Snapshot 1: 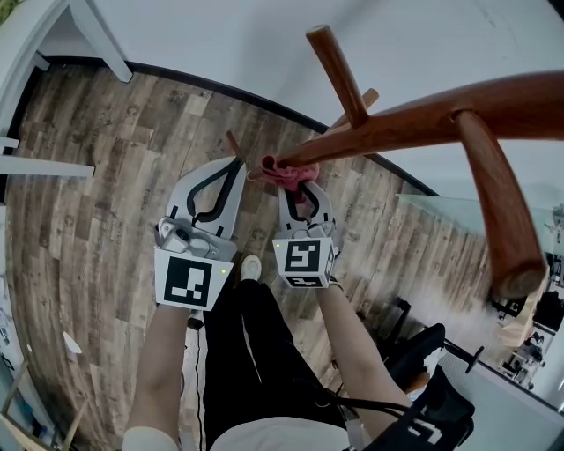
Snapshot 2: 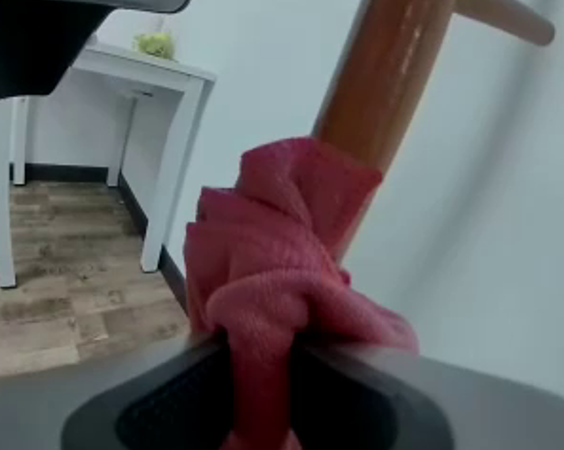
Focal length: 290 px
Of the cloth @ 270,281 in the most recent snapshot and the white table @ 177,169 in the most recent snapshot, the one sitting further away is the white table.
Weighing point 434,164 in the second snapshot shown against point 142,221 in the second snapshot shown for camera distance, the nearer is point 434,164 in the second snapshot shown.
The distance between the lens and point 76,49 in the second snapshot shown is 0.100 m.
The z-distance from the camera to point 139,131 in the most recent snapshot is 1.075 m.
